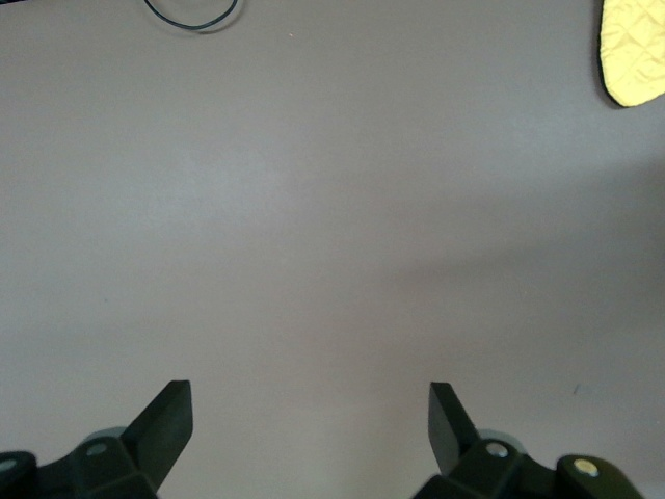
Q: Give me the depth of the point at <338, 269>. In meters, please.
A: 0.608 meters.
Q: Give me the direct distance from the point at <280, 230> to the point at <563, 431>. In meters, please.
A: Approximately 0.550 meters.
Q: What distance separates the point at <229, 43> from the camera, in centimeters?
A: I'd estimate 56.5 centimeters.
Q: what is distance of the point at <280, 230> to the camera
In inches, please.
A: The depth is 23.7 inches.
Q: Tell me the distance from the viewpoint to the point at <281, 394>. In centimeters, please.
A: About 64.1 centimeters.
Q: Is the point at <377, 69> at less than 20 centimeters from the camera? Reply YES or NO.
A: NO
